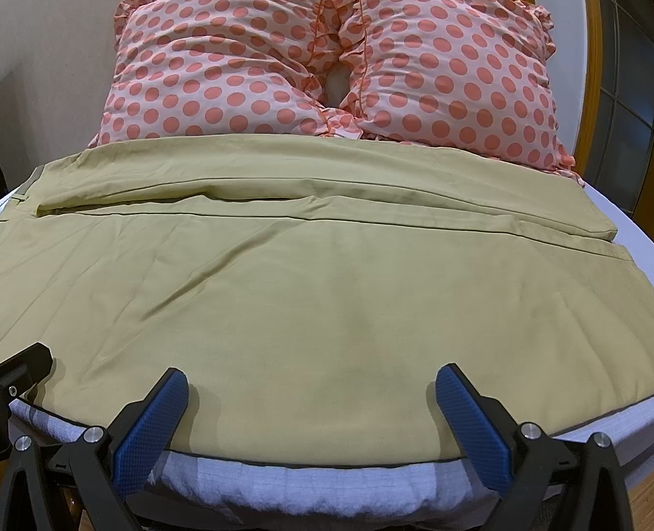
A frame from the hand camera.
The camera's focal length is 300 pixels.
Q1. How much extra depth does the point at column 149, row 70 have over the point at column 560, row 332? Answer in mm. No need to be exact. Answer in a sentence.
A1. The point at column 149, row 70 sits 247 millimeters further back.

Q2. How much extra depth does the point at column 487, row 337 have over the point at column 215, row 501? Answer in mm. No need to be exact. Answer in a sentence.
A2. The point at column 487, row 337 sits 58 millimeters further back.

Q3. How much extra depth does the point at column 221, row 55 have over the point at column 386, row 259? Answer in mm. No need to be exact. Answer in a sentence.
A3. The point at column 221, row 55 sits 216 millimeters further back.

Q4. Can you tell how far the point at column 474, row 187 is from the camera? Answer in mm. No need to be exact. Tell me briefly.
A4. About 273 millimeters.

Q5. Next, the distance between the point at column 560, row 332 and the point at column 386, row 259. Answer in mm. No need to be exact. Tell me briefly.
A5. Around 119 millimeters, point to point.

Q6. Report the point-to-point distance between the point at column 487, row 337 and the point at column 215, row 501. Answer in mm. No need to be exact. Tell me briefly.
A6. Somewhere around 140 millimeters.

